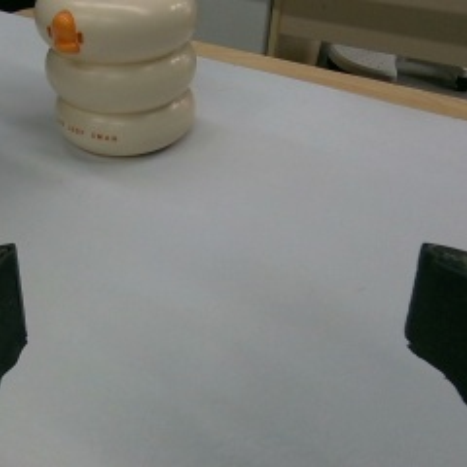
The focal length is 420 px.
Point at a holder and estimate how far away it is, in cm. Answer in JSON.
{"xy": [121, 94], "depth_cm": 26.1}
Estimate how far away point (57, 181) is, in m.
0.279
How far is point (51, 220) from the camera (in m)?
0.250
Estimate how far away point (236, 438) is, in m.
0.158
